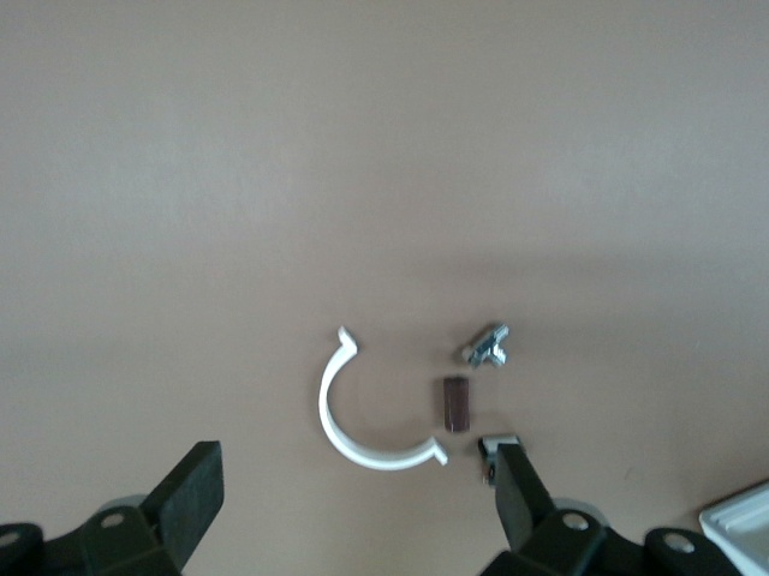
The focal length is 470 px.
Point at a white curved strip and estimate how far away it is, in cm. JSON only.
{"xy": [369, 459], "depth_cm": 54.4}
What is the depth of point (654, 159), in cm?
53.1
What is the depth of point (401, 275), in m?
0.532
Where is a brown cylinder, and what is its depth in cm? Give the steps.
Location: (454, 384)
Endpoints: (455, 376), (457, 432)
Span in the image = √((457 - 455)² + (432 - 376)²) = 56 px
Real span ≈ 6.5 cm
Depth = focal length × real span / span in the image = 470 × 6.5 / 56 = 54.6 cm
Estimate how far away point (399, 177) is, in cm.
51.4
